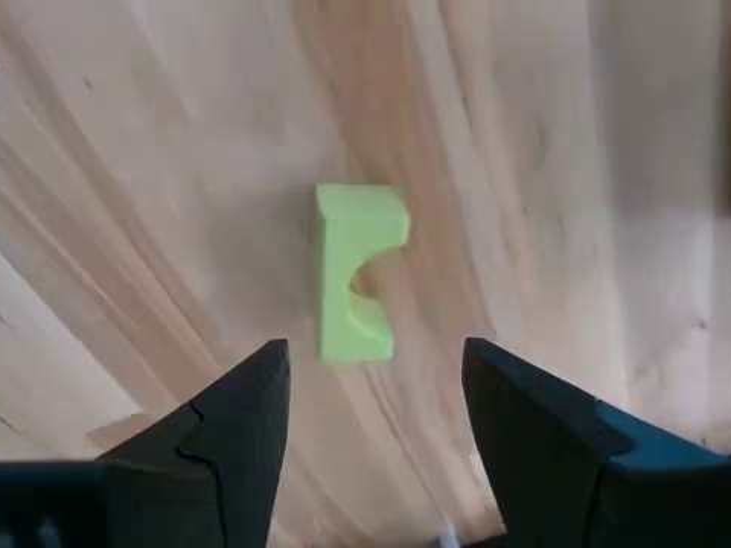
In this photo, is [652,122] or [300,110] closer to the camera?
[300,110]

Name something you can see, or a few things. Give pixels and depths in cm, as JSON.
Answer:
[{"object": "yellow-green block", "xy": [335, 271], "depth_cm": 16.5}]

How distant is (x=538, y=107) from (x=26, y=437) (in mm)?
263

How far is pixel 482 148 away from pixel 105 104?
13.1 centimetres

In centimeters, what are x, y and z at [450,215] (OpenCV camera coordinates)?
(3.3, -2.3, 19.9)

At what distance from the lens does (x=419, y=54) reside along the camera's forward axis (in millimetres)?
164

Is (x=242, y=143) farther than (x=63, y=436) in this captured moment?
No

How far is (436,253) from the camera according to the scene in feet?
0.681

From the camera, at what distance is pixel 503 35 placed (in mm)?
166

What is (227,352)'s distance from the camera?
21.5cm

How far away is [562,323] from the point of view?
242 mm

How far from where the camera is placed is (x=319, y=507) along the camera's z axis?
286mm

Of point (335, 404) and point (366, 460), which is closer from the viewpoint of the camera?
point (335, 404)

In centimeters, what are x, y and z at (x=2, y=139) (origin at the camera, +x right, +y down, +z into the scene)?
(-11.9, -4.4, 15.3)

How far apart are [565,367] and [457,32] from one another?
17.5cm

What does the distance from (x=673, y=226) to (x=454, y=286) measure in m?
0.099

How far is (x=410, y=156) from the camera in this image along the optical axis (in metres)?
0.183

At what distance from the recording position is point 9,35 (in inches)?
5.48
